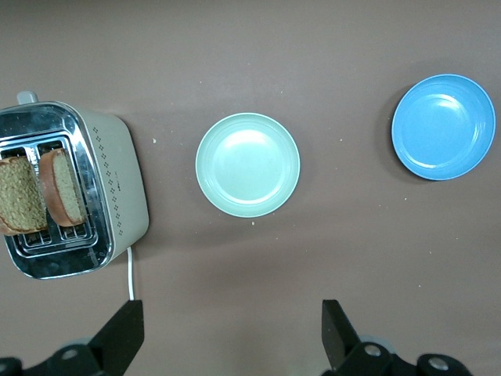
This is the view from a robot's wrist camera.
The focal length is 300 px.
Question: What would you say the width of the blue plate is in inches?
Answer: roughly 8 inches

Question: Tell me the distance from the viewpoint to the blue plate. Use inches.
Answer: roughly 23 inches

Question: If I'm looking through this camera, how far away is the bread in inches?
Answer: roughly 15 inches

